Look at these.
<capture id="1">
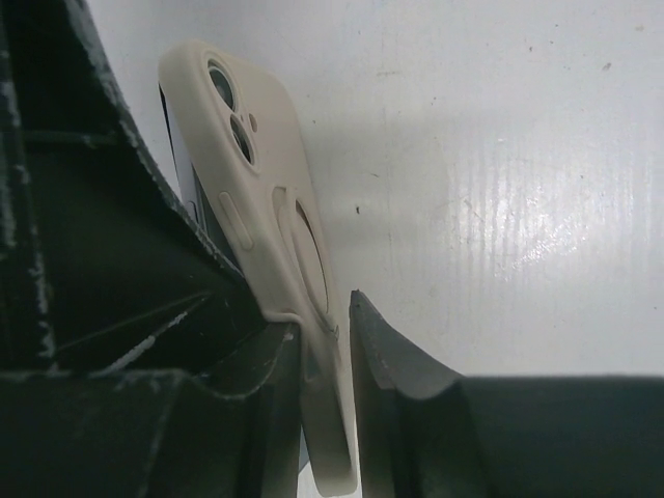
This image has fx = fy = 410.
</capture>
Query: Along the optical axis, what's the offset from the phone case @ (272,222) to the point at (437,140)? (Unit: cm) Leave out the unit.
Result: 5.3
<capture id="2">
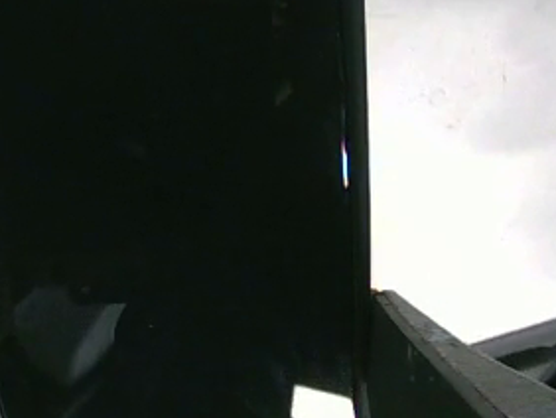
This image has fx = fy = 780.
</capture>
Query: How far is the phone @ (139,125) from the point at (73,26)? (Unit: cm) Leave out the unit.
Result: 1.8
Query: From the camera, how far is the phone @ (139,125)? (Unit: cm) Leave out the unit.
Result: 11.9
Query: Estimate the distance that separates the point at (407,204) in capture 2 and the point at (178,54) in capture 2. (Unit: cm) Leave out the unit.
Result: 14.4
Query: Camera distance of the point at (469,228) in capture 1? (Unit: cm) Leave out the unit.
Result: 17.5
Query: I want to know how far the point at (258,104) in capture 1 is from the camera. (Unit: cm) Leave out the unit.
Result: 14.6
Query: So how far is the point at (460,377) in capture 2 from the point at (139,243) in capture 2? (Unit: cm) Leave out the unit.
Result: 5.6
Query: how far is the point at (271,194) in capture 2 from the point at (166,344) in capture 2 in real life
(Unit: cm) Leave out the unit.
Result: 3.4
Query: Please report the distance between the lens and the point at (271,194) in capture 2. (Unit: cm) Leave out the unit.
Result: 13.0
